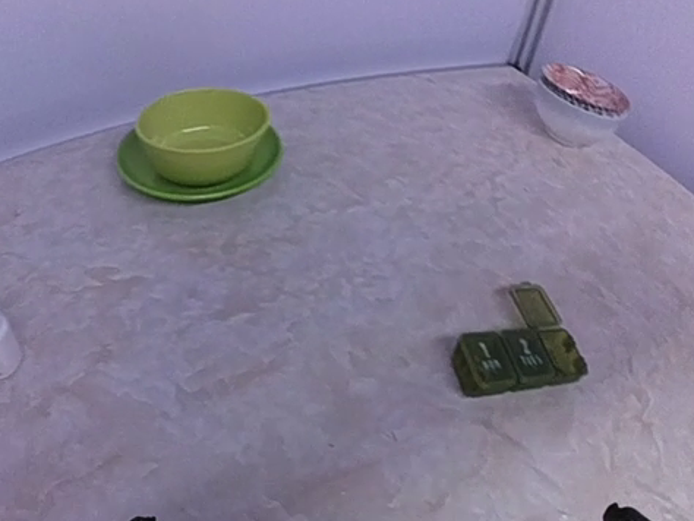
Is the surface at 154,485 farther from the camera than the surface at 470,190, or is it the other way around? Answer in a sentence. Answer: The surface at 470,190 sits farther back.
depth of the surface at 122,161
Give it in millimeters. Tell me briefly. Answer: 413 millimeters or so.
nearer the camera? the surface at 113,126 or the surface at 419,239
Answer in a sentence. Answer: The surface at 419,239 is nearer the lens.
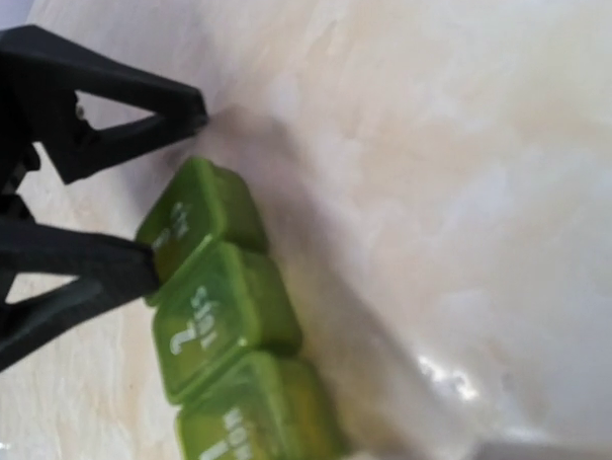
Is the surface at 108,166 farther from the camera than the surface at 325,9, or is it the other way around? Answer in a sentence. Answer: The surface at 108,166 sits farther back.
depth of the surface at 4,406
Give it in millimeters. Tell me briefly. Answer: 345 millimeters or so.
nearer the camera? the surface at 96,115 or the surface at 250,7
Answer in a sentence. Answer: The surface at 250,7 is nearer the lens.
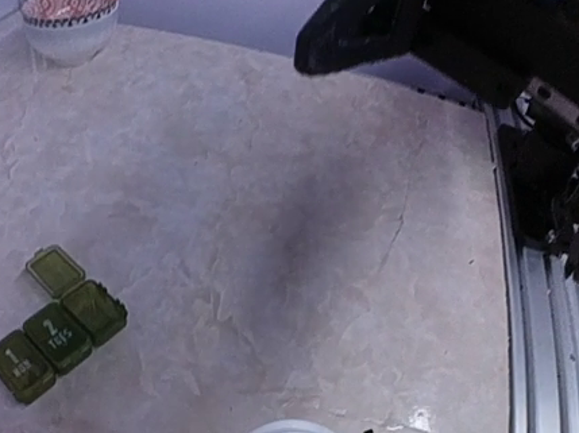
Is the surface at 72,41 farther from the camera than the surface at 369,408, or is it the other way around? Answer in a sentence. Answer: The surface at 72,41 sits farther back.
depth of the surface at 95,60
Give it in millimeters. Tell me briefly. Answer: 524 millimeters or so.
nearer the camera? the surface at 222,414 or the surface at 392,65
Answer in a sentence. Answer: The surface at 222,414 is nearer the lens.
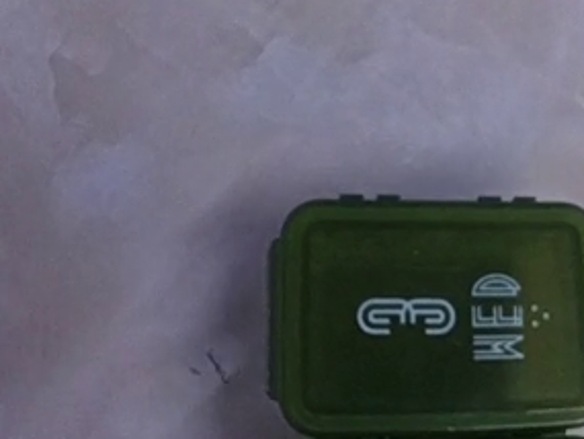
depth of the surface at 445,298
Give it in millimeters. Tell me briefly. Answer: 83 millimeters or so.
